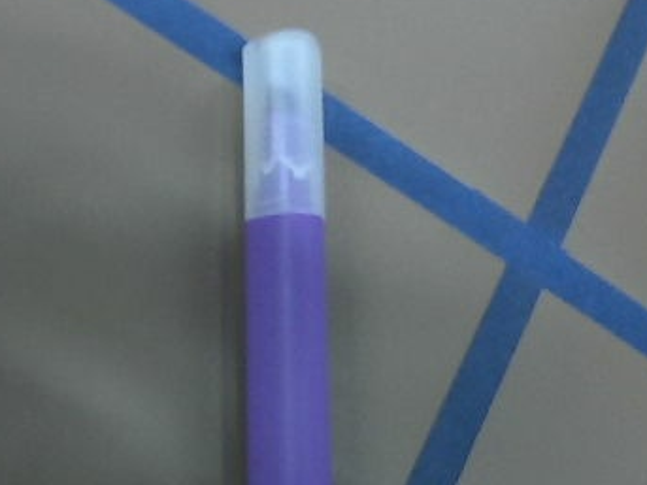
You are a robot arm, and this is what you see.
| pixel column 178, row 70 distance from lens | 175 millimetres |
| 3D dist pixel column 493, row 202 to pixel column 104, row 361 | 91 millimetres |
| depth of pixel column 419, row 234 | 188 millimetres |
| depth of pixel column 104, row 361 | 158 millimetres |
